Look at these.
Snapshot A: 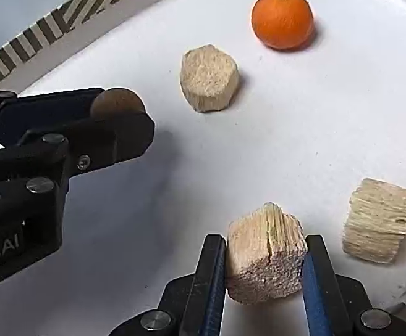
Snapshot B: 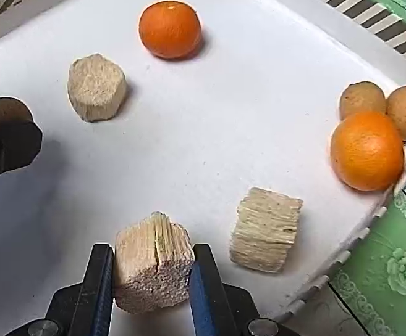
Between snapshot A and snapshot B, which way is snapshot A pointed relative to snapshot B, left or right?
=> left
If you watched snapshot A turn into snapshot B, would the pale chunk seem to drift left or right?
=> left
